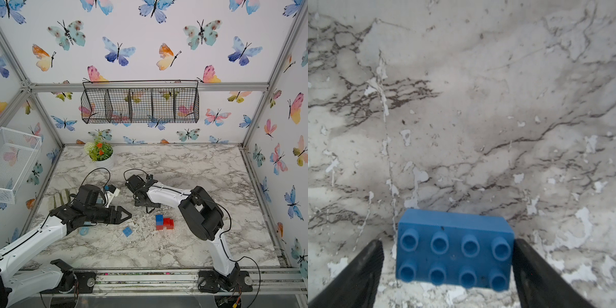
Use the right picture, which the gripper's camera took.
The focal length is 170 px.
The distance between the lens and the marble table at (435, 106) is 11 centimeters.
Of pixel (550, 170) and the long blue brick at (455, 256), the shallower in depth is the long blue brick at (455, 256).
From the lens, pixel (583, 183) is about 12 centimeters away.
